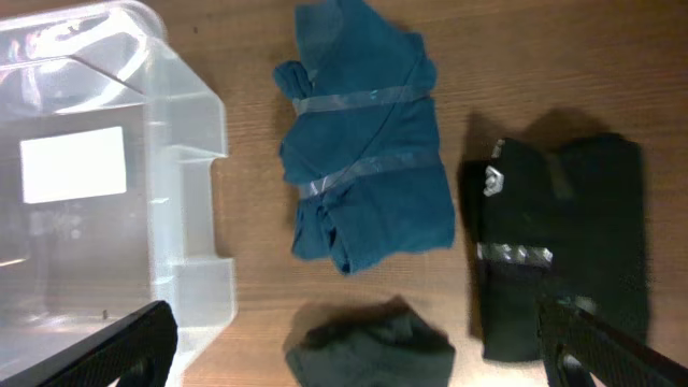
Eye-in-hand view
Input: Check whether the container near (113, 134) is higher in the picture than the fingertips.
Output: Yes.
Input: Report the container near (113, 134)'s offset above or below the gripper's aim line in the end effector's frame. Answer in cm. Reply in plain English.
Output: The gripper's vertical error to the container near (113, 134), expressed in its own frame, is 2.7 centimeters down.
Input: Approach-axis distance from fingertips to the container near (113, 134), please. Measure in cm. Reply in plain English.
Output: The along-axis distance from the fingertips to the container near (113, 134) works out to 29.1 centimeters.
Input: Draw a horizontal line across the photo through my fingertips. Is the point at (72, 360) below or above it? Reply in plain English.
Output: In the photo, the point at (72, 360) is below the fingertips.
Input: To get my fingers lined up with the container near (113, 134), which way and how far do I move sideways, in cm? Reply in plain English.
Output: Seen from the wrist camera, the container near (113, 134) is offset from the fingertips by 24.7 centimeters left.
